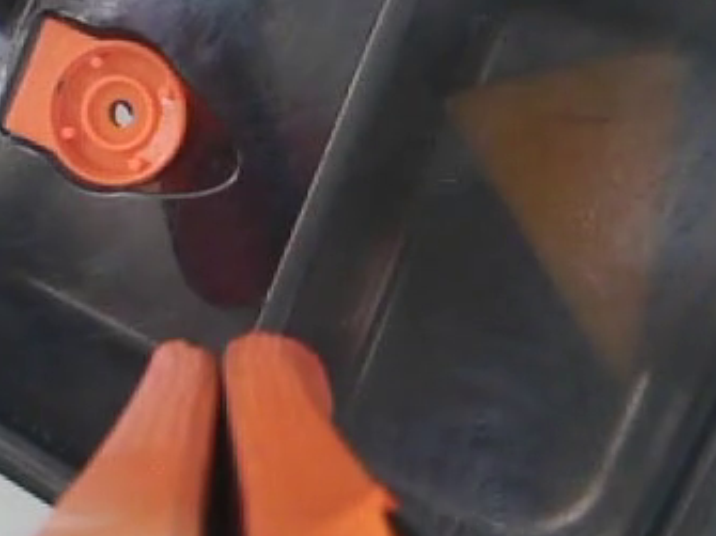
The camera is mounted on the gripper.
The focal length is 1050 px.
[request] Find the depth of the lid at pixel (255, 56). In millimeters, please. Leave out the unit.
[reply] 280
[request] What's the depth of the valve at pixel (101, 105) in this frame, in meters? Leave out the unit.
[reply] 0.23
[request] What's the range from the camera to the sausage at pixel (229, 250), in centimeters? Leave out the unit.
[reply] 28
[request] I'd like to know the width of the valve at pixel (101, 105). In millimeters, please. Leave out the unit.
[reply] 41
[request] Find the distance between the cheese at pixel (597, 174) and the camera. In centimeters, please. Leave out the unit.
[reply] 24
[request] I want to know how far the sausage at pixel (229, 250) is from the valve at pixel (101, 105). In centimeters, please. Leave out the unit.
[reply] 7
